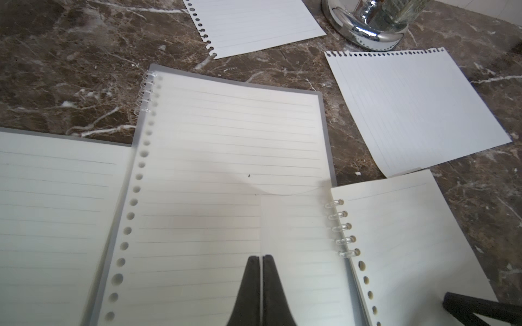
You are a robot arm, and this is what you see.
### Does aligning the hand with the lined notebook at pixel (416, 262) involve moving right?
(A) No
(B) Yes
B

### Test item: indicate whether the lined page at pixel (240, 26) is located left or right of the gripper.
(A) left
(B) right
A

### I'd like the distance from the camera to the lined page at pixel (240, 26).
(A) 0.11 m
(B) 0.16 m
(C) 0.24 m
C

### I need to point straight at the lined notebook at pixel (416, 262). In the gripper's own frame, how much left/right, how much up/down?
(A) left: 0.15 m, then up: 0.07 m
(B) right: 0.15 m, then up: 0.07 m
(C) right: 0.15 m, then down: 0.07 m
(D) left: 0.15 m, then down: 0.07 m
C

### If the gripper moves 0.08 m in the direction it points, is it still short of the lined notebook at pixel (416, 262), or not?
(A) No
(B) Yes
A

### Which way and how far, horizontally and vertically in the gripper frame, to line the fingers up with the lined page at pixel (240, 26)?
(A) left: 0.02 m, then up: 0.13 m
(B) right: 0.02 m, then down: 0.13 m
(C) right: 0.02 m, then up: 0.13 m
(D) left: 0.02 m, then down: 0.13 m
A

